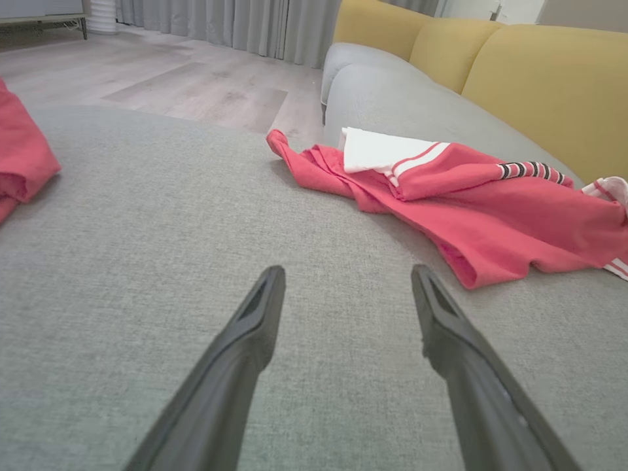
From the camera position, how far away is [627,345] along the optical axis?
18.5 centimetres

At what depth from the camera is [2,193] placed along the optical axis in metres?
0.199

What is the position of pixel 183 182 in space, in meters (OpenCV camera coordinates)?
(-0.100, -0.041, 0.261)

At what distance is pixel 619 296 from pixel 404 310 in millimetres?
195

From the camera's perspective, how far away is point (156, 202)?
0.233 meters

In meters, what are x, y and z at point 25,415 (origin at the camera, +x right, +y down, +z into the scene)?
(-0.108, 0.067, 0.122)

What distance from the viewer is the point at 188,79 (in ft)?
6.584

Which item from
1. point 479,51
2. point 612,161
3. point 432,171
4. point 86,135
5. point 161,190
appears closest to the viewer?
point 161,190

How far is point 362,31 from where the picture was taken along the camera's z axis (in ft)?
8.047

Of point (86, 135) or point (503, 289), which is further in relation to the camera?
point (86, 135)

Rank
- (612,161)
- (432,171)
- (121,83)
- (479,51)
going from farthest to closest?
(121,83) → (479,51) → (612,161) → (432,171)

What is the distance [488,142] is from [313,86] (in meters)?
2.176

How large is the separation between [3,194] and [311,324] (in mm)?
197

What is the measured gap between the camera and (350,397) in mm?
142

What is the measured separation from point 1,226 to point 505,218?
0.344 meters

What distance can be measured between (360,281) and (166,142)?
243 mm

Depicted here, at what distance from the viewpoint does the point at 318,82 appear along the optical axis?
2738 mm

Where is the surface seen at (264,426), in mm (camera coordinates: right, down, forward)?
(-20, 78, 129)

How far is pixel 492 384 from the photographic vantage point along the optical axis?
0.060m

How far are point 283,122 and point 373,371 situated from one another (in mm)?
1672

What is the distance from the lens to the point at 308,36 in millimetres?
3247

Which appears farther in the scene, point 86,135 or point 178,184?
point 86,135
